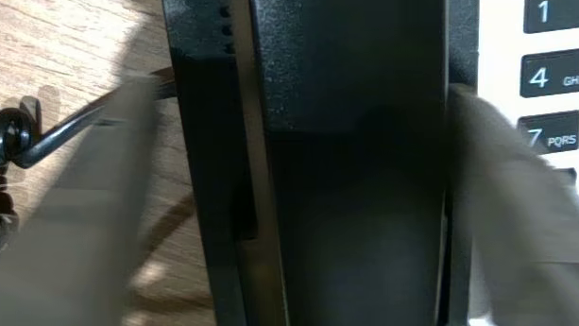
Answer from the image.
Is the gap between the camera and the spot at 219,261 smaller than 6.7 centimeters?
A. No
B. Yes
A. No
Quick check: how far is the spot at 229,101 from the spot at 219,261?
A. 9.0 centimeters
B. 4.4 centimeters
B. 4.4 centimeters
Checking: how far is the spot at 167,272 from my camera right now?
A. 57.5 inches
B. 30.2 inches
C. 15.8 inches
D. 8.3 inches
D. 8.3 inches
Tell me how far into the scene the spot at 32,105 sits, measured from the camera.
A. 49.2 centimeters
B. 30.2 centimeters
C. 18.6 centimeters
C. 18.6 centimeters
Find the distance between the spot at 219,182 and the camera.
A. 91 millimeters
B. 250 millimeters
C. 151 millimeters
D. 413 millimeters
C. 151 millimeters
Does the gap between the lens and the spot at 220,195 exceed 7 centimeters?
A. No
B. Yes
B. Yes
